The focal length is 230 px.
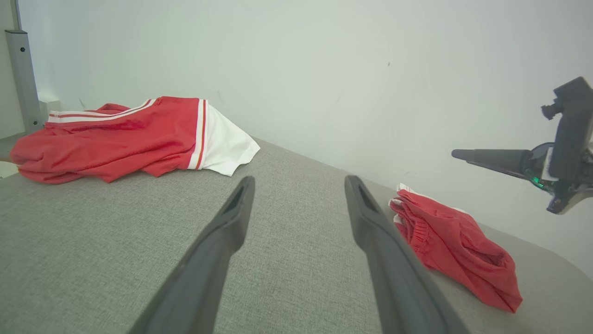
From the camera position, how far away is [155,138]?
31.9 cm

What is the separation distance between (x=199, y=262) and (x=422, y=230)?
0.304 meters

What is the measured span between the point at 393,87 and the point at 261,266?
1.795 ft

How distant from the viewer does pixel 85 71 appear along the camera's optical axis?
67.5cm

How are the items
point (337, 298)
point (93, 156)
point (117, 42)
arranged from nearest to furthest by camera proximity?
point (337, 298)
point (93, 156)
point (117, 42)

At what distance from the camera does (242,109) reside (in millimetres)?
653

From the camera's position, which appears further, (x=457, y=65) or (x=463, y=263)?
(x=457, y=65)

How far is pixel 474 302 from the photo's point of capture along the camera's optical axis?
272 millimetres

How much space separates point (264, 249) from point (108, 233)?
15.4 cm

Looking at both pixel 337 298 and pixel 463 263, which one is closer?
pixel 337 298

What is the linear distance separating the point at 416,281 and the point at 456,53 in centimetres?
65.7

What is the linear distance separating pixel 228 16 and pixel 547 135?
2.904ft

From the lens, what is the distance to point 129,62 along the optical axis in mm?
646

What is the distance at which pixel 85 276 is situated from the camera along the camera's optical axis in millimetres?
178

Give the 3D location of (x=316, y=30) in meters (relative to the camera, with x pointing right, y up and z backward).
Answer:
(0.047, 0.359, -0.548)

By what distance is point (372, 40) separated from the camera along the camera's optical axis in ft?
1.762

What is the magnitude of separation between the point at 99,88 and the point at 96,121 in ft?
1.839

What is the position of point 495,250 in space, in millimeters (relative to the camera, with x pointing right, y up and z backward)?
(240, -90, -264)

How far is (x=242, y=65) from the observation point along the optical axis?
0.605 meters

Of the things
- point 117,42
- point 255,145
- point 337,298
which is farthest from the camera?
point 117,42

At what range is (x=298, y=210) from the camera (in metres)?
0.314

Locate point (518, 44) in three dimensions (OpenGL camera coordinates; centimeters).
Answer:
(50.8, 30.4, -48.5)

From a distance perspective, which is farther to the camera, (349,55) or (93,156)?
(349,55)
